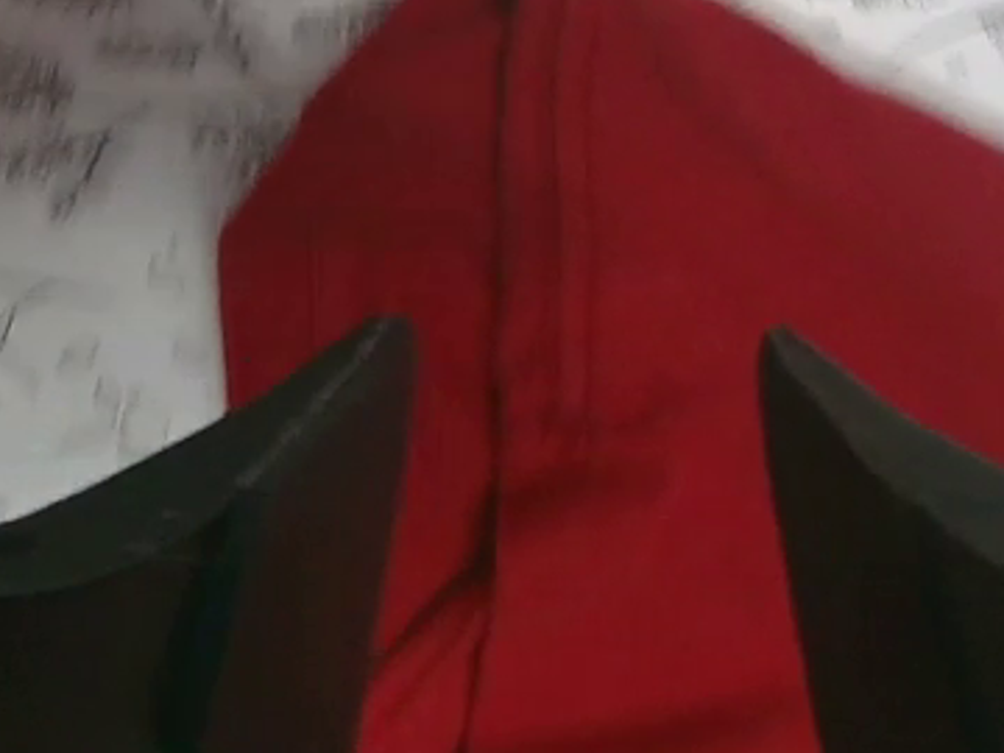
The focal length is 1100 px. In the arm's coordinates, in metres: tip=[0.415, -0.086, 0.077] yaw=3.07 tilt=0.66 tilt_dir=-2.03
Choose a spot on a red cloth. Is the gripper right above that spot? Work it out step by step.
Red cloth: pixel (573, 165)
Spot straight below the gripper: (501, 248)
Error right in the image ≈ 0.013 m
Error up in the image ≈ 0.014 m
Image right, in the arm's axes = (cos(yaw), sin(yaw)) = (cos(3.07), sin(3.07)) = (-0.997, 0.072)
Image up, in the arm's axes = (-sin(yaw), cos(yaw)) = (-0.072, -0.997)
Move = error right × image right + error up × image up = 0.013 × (-0.997, 0.072) + 0.014 × (-0.072, -0.997) = (-0.014, -0.013) m
Target = tip + move = (0.415, -0.086) + (-0.014, -0.013) = (0.401, -0.099) m
Distance to move = √((-0.014)² + (-0.013)²) = 0.019 m
Lined up (within 0.02 m)? 0.019 < 0.02, so yes
